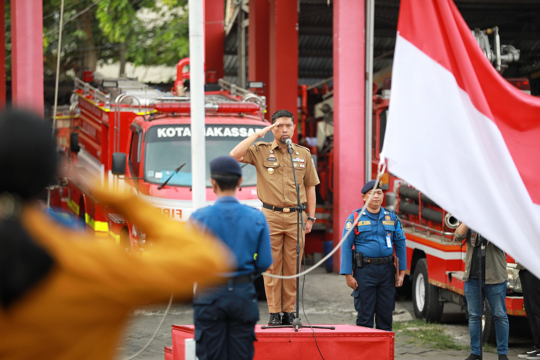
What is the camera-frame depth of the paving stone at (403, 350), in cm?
1532.0
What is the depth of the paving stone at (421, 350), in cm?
1532.8
